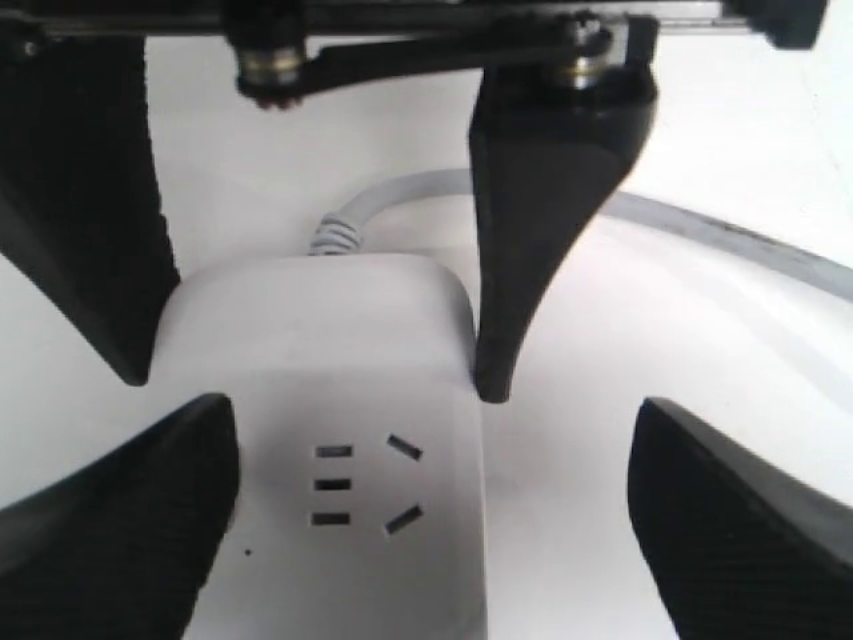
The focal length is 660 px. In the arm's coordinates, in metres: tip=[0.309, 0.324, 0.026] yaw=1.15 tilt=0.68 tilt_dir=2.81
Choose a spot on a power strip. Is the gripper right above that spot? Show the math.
Power strip: pixel (335, 347)
Spot straight below the gripper: (435, 479)
Error right in the image ≈ -0.022 m
Error up in the image ≈ 0.026 m
Image right, in the arm's axes = (cos(yaw), sin(yaw)) = (cos(1.15), sin(1.15)) = (0.408, 0.913)
Image up, in the arm's axes = (-sin(yaw), cos(yaw)) = (-0.913, 0.408)
Move = error right × image right + error up × image up = -0.022 × (0.408, 0.913) + 0.026 × (-0.913, 0.408) = (-0.033, -0.009) m
New position = tip + move = (0.309, 0.324) + (-0.033, -0.009) = (0.276, 0.315) m
Distance to move = √((-0.033)² + (-0.009)²) = 0.034 m
Lined up (within 0.02 m)? 0.034 ≥ 0.02, so no
